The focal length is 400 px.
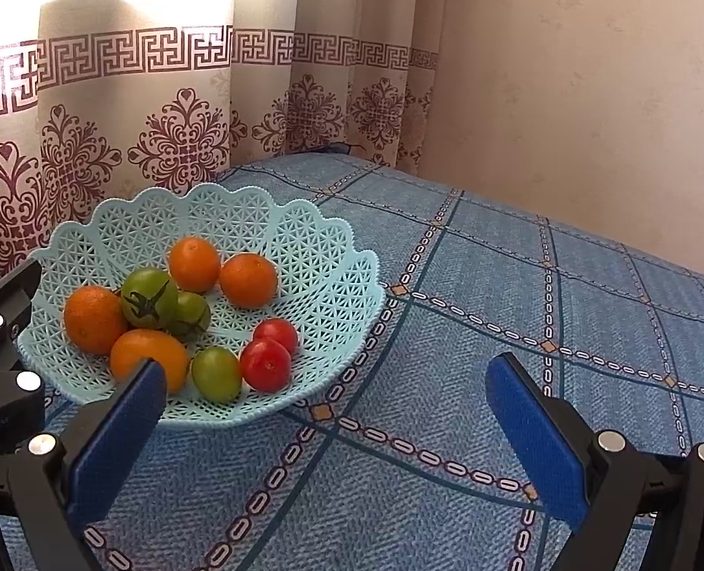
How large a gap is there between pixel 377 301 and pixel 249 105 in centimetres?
39.8

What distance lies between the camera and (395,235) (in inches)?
14.55

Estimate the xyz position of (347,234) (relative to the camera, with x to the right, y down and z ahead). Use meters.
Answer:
(-0.003, -0.034, 0.265)

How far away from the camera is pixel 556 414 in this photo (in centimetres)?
8.3

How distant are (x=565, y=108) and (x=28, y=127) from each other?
1126mm

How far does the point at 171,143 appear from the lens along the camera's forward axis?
15.09 inches

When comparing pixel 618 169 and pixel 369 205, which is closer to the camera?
pixel 369 205

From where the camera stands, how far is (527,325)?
0.978 feet

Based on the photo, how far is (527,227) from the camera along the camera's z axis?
45.9 cm

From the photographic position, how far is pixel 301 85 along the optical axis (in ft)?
1.905

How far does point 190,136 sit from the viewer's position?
39.0 centimetres

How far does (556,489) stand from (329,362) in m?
0.139

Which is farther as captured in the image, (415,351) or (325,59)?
(325,59)

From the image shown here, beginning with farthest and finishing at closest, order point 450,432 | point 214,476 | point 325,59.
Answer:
1. point 325,59
2. point 450,432
3. point 214,476

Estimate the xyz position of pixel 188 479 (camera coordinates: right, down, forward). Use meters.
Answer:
(-0.074, 0.093, 0.161)

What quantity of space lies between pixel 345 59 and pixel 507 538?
639mm

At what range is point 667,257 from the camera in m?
0.915

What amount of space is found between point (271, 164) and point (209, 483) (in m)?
0.395

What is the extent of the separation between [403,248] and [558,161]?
2.836 feet

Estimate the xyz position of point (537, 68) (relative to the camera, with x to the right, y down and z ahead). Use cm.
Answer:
(51.0, -56.3, 87.4)

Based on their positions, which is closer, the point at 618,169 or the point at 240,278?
the point at 240,278

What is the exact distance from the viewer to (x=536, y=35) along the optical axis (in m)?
0.828

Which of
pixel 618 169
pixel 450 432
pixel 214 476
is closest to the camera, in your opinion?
pixel 214 476
